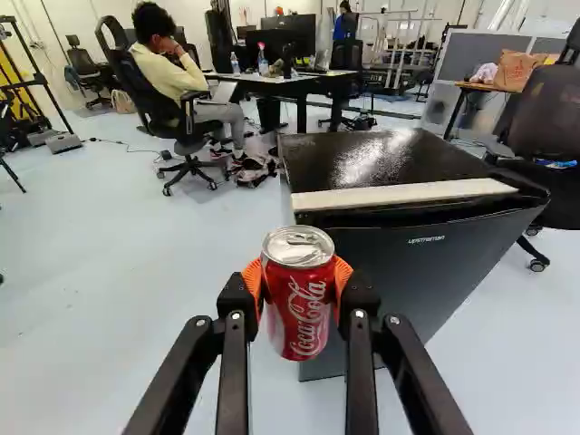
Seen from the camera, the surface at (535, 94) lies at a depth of 109 centimeters.
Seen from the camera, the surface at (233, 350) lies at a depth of 11 centimeters.
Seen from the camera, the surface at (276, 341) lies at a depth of 19 centimeters.
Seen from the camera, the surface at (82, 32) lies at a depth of 430 centimeters.
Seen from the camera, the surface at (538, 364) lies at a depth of 88 centimeters.
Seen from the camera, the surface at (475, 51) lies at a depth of 249 centimeters.
